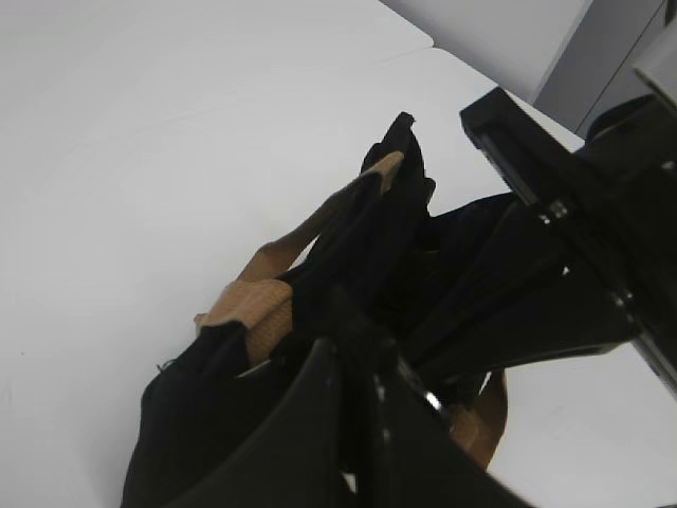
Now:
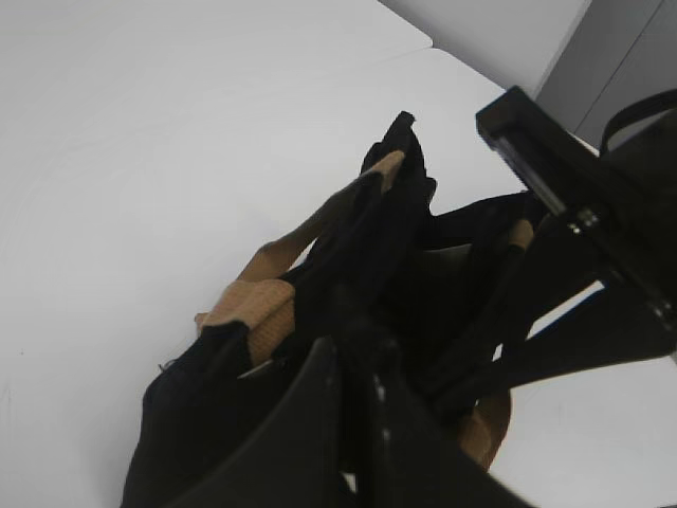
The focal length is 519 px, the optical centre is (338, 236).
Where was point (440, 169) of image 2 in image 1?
[438, 171]
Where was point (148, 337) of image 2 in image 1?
[148, 337]
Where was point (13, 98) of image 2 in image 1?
[13, 98]
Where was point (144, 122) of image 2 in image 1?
[144, 121]
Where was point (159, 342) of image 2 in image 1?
[158, 342]
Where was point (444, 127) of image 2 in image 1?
[445, 127]
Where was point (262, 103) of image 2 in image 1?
[263, 102]
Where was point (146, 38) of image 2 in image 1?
[146, 37]
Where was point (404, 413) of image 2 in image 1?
on the gripper
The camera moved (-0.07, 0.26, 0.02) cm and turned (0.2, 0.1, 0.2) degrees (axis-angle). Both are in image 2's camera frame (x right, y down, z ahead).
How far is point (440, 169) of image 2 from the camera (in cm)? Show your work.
Match in image 1: (438, 171)
Lens distortion: small
With the camera's turn undone = (438, 171) rotated by (-0.2, -0.1, -0.2) degrees = (437, 173)
Parallax in y = 173 - 169 = 4 px, too small to triangulate
Estimated depth ≈ 60.7 cm
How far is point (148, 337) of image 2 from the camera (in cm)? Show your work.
Match in image 1: (148, 337)
Lens distortion: small
With the camera's turn undone = (148, 337) rotated by (-0.2, -0.1, -0.2) degrees = (147, 340)
Parallax in y = 340 - 337 = 3 px, too small to triangulate
Estimated depth ≈ 40.0 cm
